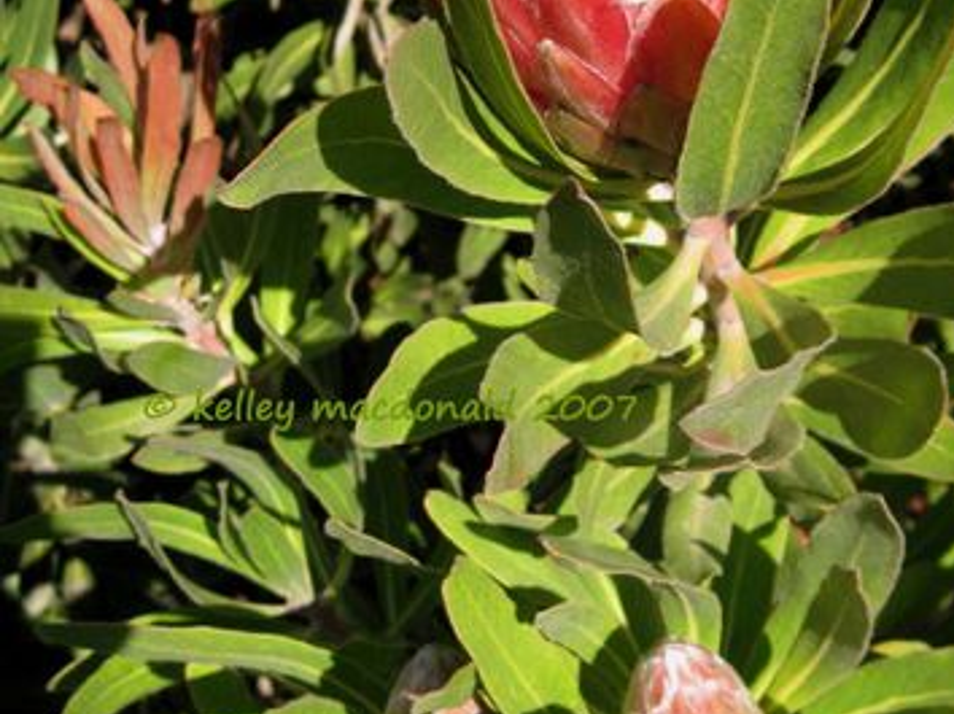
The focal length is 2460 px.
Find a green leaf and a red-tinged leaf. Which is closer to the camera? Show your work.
Green leaf: at (912, 17), depth ≈ 45.7 cm
Red-tinged leaf: at (160, 125), depth ≈ 54.8 cm
Depths: 45.7 < 54.8
Closer: green leaf
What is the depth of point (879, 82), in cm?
46.4
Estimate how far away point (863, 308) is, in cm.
48.5
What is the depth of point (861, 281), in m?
0.49
